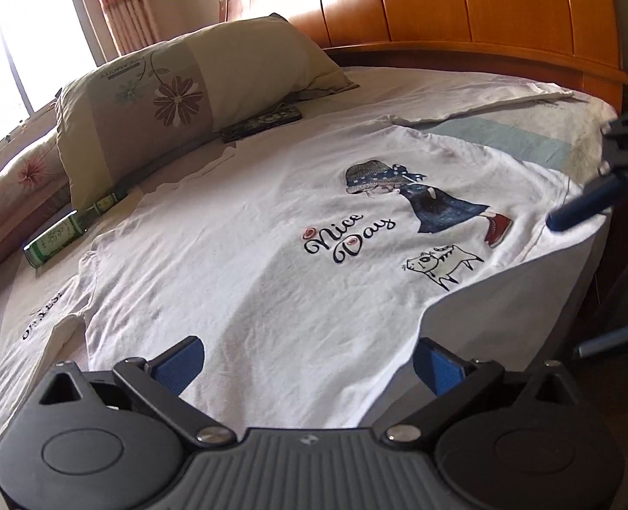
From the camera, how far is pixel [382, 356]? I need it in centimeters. 18.3 cm
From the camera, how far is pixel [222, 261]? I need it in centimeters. 29.2 cm
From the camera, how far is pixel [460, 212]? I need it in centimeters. 26.4 cm
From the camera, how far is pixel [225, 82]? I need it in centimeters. 58.1 cm
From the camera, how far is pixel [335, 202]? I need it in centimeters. 31.5 cm
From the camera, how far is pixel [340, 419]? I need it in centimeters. 16.0 cm
